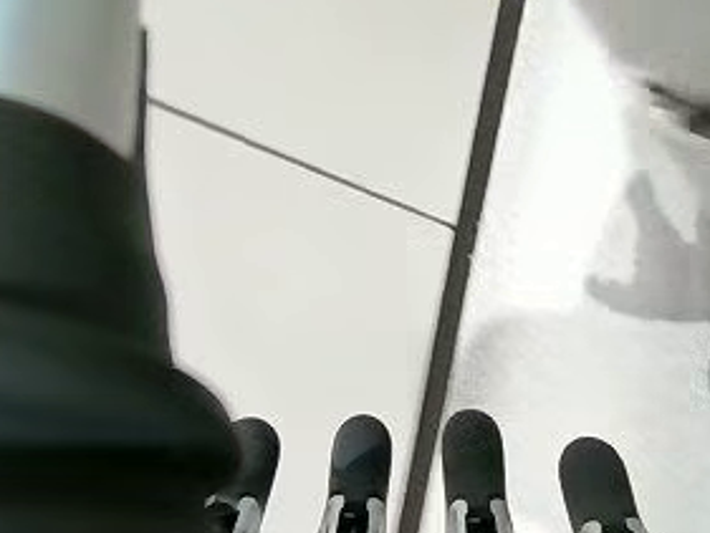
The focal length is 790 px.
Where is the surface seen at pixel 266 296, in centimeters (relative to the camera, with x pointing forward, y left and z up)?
(43.9, 4.7, -1.7)

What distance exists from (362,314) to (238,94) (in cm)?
17.8

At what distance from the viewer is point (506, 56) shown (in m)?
0.653

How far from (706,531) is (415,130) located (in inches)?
13.67

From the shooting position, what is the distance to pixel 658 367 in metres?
0.583

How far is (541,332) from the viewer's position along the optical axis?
630 millimetres

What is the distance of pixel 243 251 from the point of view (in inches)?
16.47

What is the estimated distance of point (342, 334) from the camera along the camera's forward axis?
0.504 meters

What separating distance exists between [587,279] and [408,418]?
0.181 meters

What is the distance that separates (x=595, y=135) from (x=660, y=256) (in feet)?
0.373

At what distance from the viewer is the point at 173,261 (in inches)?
14.93

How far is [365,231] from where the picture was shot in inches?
20.12

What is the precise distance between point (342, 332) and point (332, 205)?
8.3 centimetres

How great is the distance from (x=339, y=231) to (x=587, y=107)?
0.277m

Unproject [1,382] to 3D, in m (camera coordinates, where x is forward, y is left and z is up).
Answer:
(0.054, 0.023, -0.008)

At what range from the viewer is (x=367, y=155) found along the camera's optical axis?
1.651 feet

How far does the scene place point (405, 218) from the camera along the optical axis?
54.9 cm

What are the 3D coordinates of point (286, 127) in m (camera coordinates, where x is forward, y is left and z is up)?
(0.436, 0.035, 0.075)
